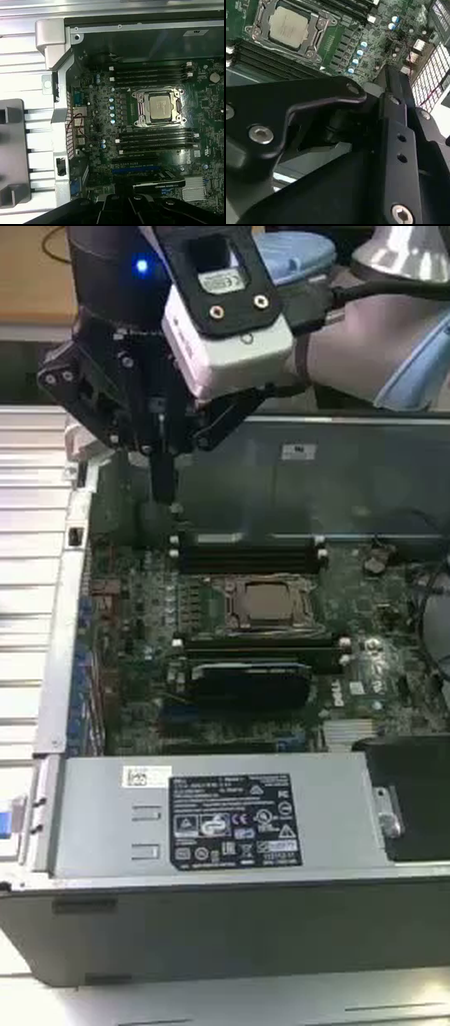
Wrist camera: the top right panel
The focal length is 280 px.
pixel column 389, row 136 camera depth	9.2cm
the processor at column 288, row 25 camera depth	33.9cm
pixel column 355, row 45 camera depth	34.8cm
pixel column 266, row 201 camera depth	6.6cm
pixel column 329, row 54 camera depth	36.2cm
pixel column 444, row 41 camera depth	22.6cm
